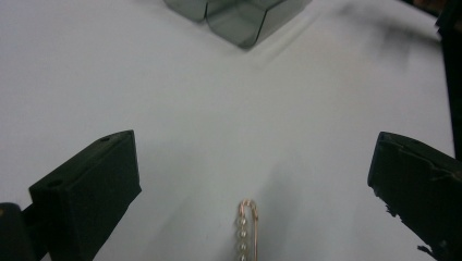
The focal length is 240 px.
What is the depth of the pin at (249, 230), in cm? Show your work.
True span ≈ 1.2 cm
Endpoints: (236, 230), (257, 230)
Span in pixels = 257 − 236 = 21 px
Depth = focal length × true span / span in pixels = 240 × 1.2 / 21 = 13.7 cm
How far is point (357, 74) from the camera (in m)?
0.27
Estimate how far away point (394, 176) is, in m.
0.08
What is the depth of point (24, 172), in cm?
12.1
